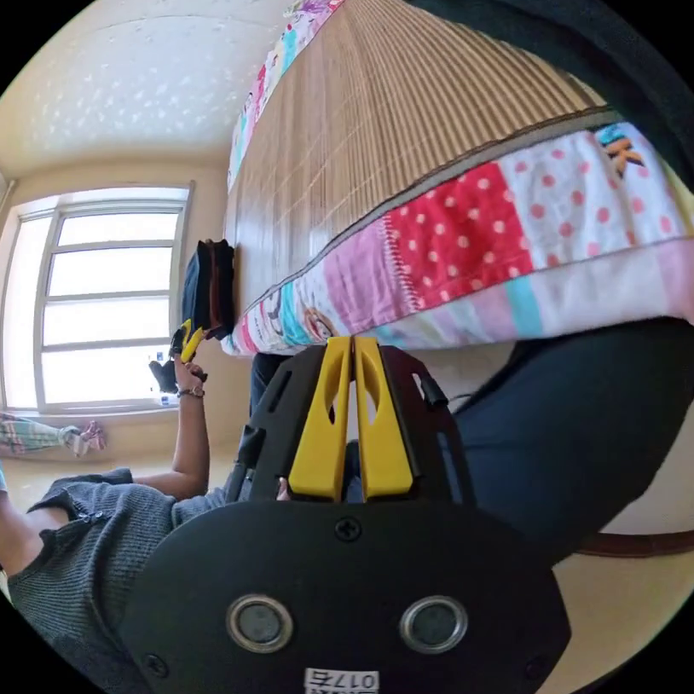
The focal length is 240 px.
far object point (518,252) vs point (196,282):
point (196,282)
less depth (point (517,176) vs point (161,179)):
point (517,176)
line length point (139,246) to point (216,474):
190 cm
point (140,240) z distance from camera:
139 cm
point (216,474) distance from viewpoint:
146 cm
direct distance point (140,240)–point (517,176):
234 cm
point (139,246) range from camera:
140 cm
